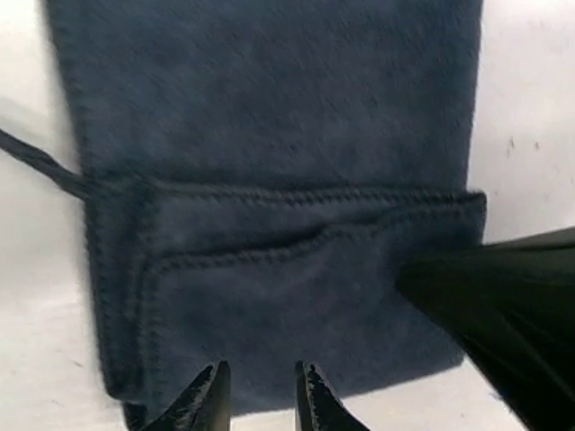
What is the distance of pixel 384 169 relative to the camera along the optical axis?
0.735 ft

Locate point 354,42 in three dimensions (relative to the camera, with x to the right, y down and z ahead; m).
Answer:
(0.023, -0.057, 0.207)

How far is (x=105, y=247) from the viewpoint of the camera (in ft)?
0.625

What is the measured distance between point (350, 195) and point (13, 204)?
11.0 cm

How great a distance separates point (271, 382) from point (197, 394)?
4.25 inches

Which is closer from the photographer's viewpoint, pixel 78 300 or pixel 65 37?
pixel 65 37

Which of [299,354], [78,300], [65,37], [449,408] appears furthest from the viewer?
[449,408]

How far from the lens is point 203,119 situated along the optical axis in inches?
7.59

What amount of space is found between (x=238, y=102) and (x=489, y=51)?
10.7cm

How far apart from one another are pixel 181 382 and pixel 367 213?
0.293 feet

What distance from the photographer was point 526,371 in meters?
0.190

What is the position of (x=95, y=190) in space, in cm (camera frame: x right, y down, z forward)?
(-5.8, -0.7, 18.4)

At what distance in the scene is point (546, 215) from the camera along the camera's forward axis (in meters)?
0.277

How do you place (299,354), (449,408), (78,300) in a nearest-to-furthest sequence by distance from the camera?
1. (78,300)
2. (299,354)
3. (449,408)

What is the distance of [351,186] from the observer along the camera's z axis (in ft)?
0.722

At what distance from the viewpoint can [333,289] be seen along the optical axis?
0.222 metres

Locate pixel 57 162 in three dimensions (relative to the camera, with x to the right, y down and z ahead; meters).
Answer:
(-0.069, -0.015, 0.183)

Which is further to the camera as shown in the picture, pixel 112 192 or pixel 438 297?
pixel 438 297

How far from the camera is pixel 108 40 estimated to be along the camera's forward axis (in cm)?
17.8

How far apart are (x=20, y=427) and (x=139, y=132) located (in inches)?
4.28

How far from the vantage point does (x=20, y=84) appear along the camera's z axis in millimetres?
175

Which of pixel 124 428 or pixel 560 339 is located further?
pixel 124 428

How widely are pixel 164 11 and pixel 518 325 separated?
0.142 m
